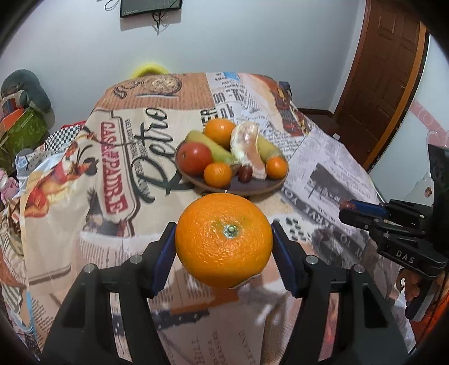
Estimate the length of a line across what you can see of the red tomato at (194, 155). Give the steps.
Real span ≈ 4.8 cm
Edge pixels: (182, 171), (204, 144)
Span in the image = √((204 − 182)² + (171 − 144)²) = 35 px
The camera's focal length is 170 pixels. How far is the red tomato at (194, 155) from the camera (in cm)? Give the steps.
Distance from the camera = focal length × real span / span in the image = 170 × 4.8 / 35 = 23.3 cm
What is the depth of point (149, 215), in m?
0.22
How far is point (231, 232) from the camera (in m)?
0.09
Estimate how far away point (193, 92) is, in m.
0.47
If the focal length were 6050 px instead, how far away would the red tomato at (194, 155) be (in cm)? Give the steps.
Distance from the camera = focal length × real span / span in the image = 6050 × 4.8 / 35 = 829.7 cm
